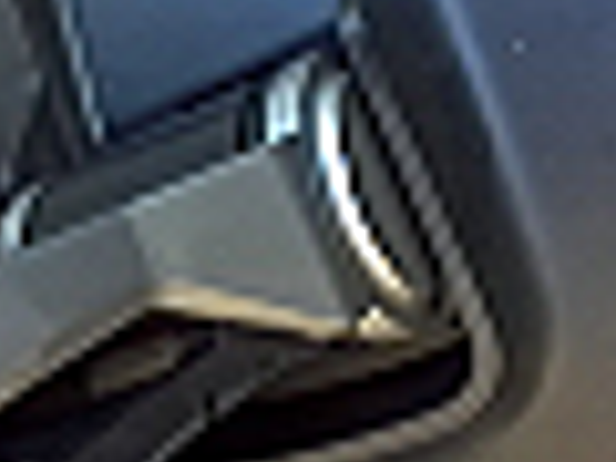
<question>Estimate the real-world distance between the point at (354, 436) and the point at (549, 138). A rough figure will do.</question>
<answer>Approximately 6 inches.</answer>
<question>Please verify whether the lens is less than 7 inches from the point at (261, 302). Return a boolean.</question>
<answer>False</answer>
<question>Tell me if the point at (590, 323) is beyond 30 inches from the camera. Return a boolean.</question>
<answer>False</answer>
<question>What's the distance to the point at (518, 148) from the camera position? A rough figure will do.</question>
<answer>Approximately 15 inches.</answer>
